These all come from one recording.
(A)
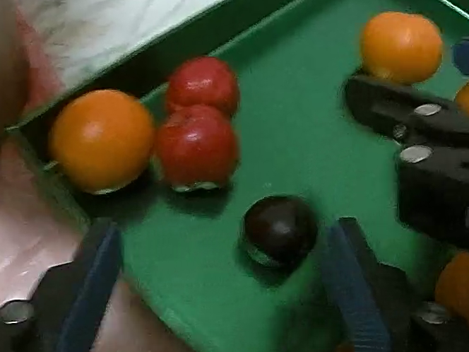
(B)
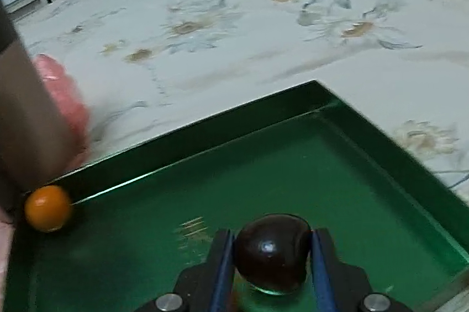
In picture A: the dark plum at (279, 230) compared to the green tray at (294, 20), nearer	The dark plum
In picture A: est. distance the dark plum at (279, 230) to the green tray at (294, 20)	15 cm
